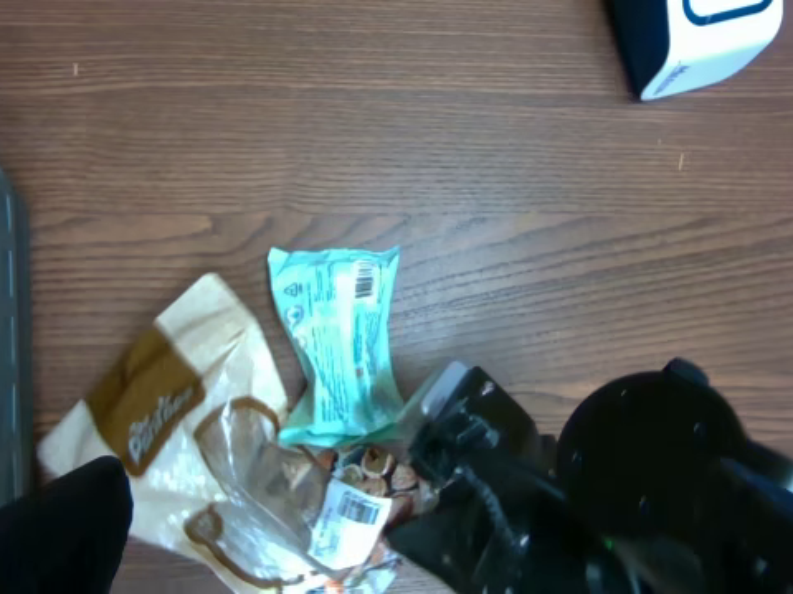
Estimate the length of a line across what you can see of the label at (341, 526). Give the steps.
Actual span ~ 3.4 cm
Opposite edges: (319, 518), (375, 539)
Span in pixels = sqrt((375 - 319)**2 + (539 - 518)**2) = 60 px
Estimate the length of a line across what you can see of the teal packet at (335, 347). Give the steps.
Actual span ~ 12.5 cm
Opposite edges: (332, 249), (339, 446)
Span in pixels = sqrt((339 - 332)**2 + (446 - 249)**2) = 197 px
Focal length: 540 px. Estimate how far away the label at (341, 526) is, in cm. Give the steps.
Distance from the camera = focal length * actual span / span in pixels = 540 * 3.4 / 60 = 30.6 cm
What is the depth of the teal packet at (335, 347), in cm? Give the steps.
Distance from the camera = focal length * actual span / span in pixels = 540 * 12.5 / 197 = 34.3 cm
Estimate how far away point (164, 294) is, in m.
0.34
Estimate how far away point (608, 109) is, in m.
0.40
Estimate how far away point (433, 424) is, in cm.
23.2
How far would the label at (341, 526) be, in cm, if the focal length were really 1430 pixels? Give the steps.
Distance from the camera = focal length * actual span / span in pixels = 1430 * 3.4 / 60 = 81.0 cm
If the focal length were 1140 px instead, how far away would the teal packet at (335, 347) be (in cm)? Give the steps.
Distance from the camera = focal length * actual span / span in pixels = 1140 * 12.5 / 197 = 72.3 cm
